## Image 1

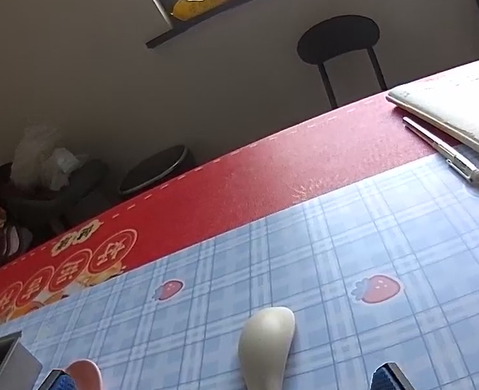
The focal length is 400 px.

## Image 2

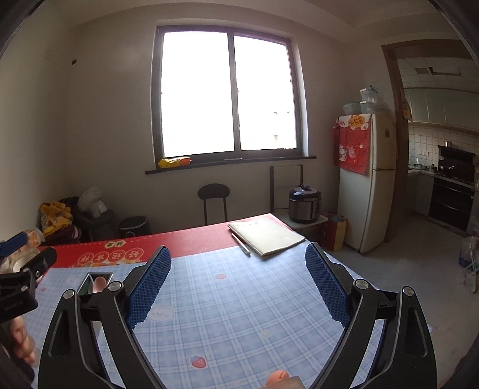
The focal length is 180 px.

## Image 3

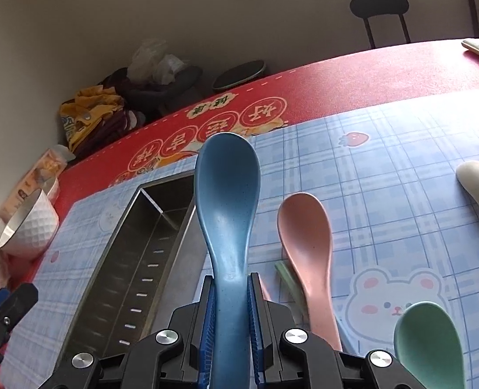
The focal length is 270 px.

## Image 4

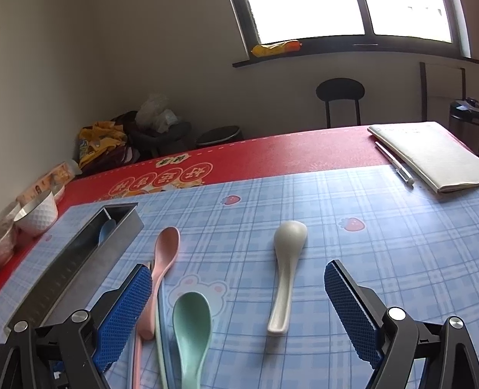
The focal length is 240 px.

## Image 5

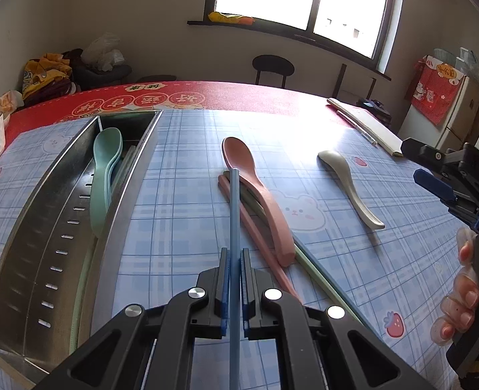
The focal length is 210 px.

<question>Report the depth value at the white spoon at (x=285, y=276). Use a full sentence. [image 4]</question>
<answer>As far as I can tell, the white spoon at (x=285, y=276) is 8.2 inches from the camera.</answer>
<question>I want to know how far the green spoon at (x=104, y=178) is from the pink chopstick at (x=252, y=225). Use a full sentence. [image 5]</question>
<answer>The estimated distance from the pink chopstick at (x=252, y=225) to the green spoon at (x=104, y=178) is 5.2 inches.</answer>
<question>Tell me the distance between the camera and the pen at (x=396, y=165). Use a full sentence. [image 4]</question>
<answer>Looking through the camera, the pen at (x=396, y=165) is about 12.2 inches away.</answer>
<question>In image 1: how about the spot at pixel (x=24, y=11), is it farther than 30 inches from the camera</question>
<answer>Yes.</answer>
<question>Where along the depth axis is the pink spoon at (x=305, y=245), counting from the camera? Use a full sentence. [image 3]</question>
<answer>The photo places the pink spoon at (x=305, y=245) at a depth of 7.0 inches.</answer>
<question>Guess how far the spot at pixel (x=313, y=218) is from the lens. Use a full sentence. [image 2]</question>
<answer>Looking through the camera, the spot at pixel (x=313, y=218) is about 54.4 inches away.</answer>
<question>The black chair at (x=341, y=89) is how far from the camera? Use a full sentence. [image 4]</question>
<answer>The black chair at (x=341, y=89) lies at roughly 38.9 inches from the camera.</answer>
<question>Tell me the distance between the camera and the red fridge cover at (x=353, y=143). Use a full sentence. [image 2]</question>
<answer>The camera sees the red fridge cover at (x=353, y=143) at a depth of 56.9 inches.</answer>
